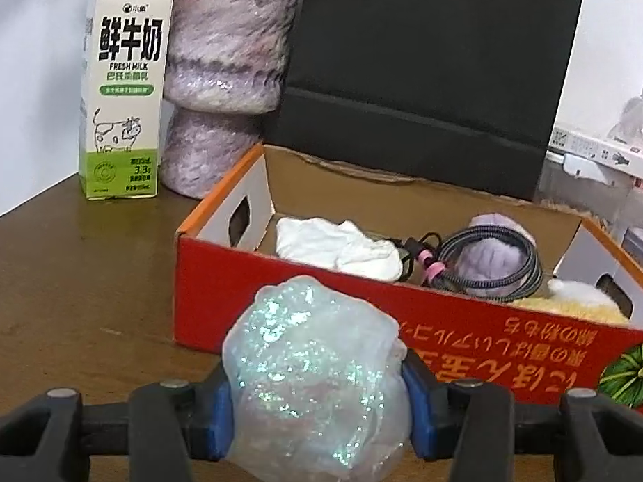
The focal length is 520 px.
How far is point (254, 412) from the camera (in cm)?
11.7
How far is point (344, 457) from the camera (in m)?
0.115
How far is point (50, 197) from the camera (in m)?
0.454
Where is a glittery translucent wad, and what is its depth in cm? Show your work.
Location: (316, 382)
Endpoints: (230, 393), (406, 386)
Size in pixels = √((406 - 230)² + (393 - 386)²) = 176 px
True size ≈ 4.2 cm
Distance from the camera = focal length · true size / size in pixels = 520 · 4.2 / 176 = 12.4 cm
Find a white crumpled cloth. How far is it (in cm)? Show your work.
Location: (337, 247)
Endpoints: (275, 231), (401, 259)
Size in pixels = √((401 - 275)² + (259 - 231)²) = 129 px
True size ≈ 8.7 cm
Distance from the camera = focal length · true size / size in pixels = 520 · 8.7 / 129 = 35.1 cm
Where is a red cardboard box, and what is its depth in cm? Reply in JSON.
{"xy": [465, 347], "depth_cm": 27.3}
